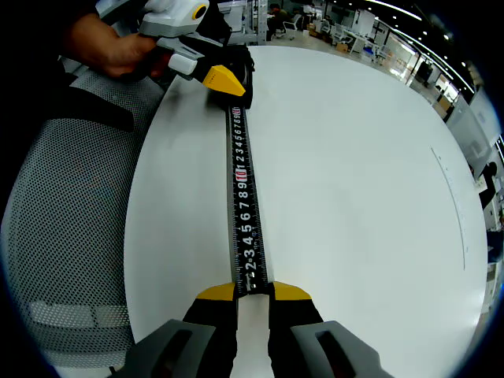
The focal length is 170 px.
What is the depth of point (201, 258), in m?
0.133
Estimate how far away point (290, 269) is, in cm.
12.9
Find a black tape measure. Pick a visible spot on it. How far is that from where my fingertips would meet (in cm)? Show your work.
Where the fingertips would meet: at (258, 276), depth ≈ 12.5 cm
Black tape measure: at (250, 276), depth ≈ 10.9 cm
Forward = object depth − fingertip depth = 10.9 − 12.5 = -1.6 cm
Right of the fingertips ≈ -0.6 cm
Down from the fingertips ≈ -0.8 cm
Total distance = √(forward² + right² + down²) = √((-1.6)² + (-0.6)² + (-0.8)²) = 1.9 cm
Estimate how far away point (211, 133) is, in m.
0.184
